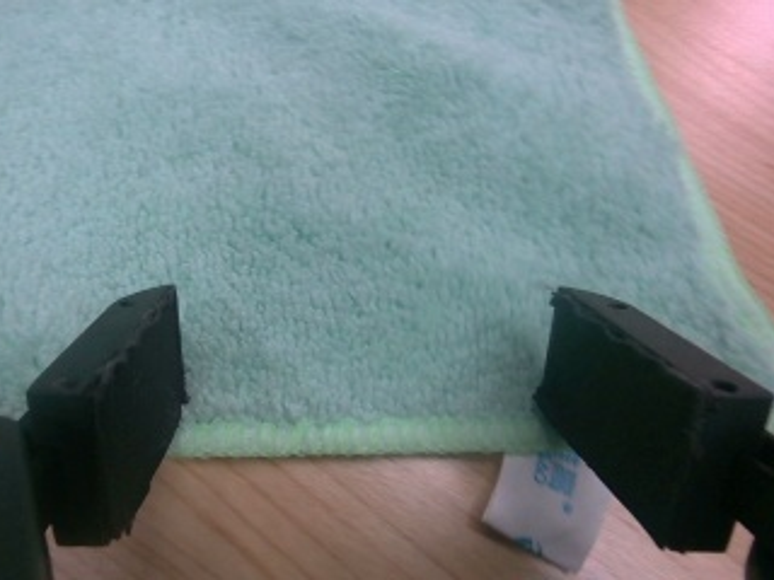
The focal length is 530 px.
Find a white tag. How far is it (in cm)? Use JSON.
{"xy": [552, 499], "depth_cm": 10.0}
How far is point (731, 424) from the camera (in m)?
0.06
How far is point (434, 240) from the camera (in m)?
0.12
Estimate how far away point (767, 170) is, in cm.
13.3
